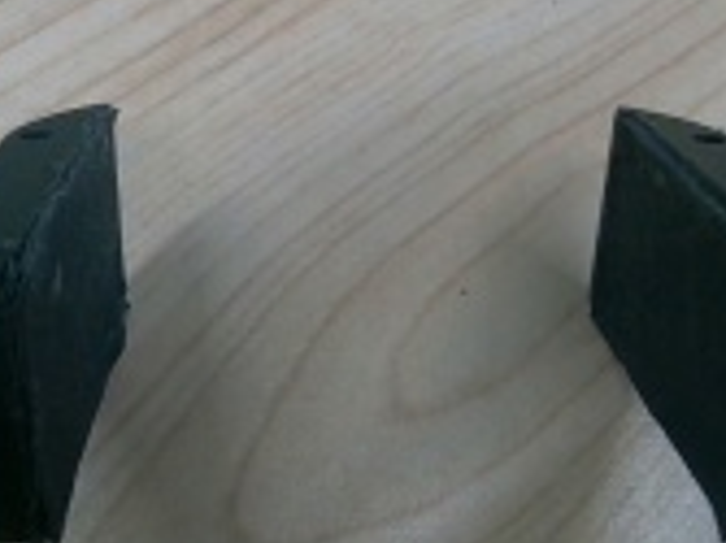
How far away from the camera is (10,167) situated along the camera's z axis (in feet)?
0.27

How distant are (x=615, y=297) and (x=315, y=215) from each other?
0.115ft

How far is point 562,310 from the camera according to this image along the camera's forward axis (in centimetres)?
11.0

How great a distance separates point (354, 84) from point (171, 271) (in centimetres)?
3.4

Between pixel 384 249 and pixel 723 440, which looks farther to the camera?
pixel 384 249

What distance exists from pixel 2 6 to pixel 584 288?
0.270 feet

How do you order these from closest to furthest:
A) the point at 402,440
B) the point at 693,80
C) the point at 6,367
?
1. the point at 6,367
2. the point at 402,440
3. the point at 693,80

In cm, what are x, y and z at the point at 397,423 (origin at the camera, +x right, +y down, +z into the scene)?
(0.4, 1.6, 10.3)

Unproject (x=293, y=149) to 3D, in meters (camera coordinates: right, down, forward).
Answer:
(-0.009, -0.015, 0.115)

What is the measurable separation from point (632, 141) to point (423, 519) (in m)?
0.04

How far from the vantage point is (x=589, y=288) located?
0.11 meters

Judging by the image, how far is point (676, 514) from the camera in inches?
4.00

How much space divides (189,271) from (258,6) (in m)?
0.04

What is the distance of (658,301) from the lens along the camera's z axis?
0.09m

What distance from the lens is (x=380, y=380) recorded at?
0.345ft

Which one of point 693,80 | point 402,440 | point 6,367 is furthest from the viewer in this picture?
point 693,80

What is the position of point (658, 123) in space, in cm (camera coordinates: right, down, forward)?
(2.7, -1.4, 8.9)

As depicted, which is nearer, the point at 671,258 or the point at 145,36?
the point at 671,258

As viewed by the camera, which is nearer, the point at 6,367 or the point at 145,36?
the point at 6,367

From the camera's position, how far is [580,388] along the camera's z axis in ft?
0.35

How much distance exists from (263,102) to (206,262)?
23mm

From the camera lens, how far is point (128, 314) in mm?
106

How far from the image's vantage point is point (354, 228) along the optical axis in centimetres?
11.2
